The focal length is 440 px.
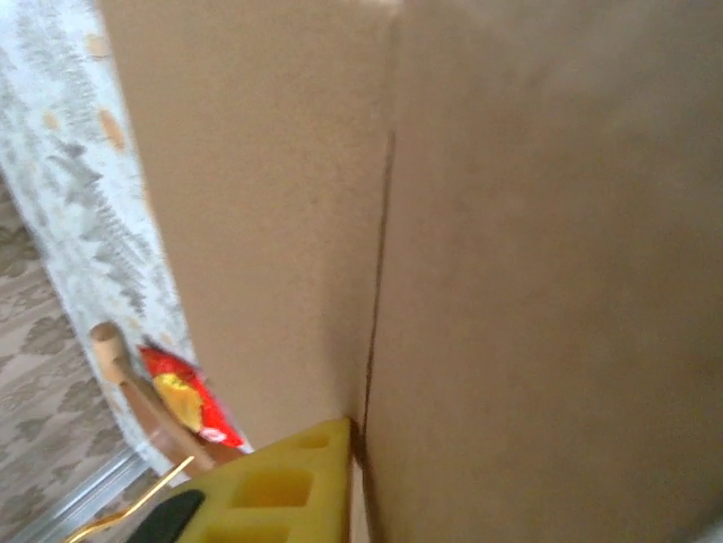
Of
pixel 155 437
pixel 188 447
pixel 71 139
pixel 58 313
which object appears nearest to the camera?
pixel 71 139

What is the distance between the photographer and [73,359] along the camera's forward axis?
2.004 feet

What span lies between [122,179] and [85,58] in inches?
2.74

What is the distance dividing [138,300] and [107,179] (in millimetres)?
117

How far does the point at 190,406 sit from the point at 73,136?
22.6 cm

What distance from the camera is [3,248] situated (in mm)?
465

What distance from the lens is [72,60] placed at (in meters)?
0.237

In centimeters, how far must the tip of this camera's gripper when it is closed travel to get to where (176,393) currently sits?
33.6

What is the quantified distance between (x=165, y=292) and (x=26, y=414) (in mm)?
454

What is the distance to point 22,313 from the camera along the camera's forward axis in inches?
20.35

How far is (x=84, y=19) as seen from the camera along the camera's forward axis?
21.2cm

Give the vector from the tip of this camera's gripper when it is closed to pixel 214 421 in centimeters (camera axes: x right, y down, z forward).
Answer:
(-12.6, 8.9, 27.1)

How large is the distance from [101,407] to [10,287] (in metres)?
0.291

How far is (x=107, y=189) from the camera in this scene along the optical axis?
0.292 meters

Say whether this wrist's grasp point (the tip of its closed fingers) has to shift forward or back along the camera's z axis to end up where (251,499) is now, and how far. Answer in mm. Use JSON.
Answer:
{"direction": "back", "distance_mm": 25}

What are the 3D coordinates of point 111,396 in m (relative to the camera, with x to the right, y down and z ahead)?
(-0.373, 0.184, 0.643)

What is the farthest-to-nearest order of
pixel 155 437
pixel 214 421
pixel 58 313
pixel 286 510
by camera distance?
pixel 58 313, pixel 155 437, pixel 214 421, pixel 286 510

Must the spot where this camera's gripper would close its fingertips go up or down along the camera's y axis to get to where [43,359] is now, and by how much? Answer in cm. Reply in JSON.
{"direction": "down", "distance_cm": 8.0}

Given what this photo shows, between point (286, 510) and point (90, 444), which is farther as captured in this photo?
point (90, 444)

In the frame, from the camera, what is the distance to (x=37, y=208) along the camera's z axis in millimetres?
407

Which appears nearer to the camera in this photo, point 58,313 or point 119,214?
point 119,214

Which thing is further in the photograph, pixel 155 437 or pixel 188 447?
pixel 155 437

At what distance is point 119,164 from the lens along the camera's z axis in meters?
0.265

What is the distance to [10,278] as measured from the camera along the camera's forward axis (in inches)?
19.12

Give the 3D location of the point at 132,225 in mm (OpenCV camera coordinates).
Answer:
(-157, -31, 297)

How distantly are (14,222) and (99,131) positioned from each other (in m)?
0.295

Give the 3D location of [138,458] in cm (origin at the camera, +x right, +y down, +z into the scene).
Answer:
(-41.8, 34.6, 80.6)
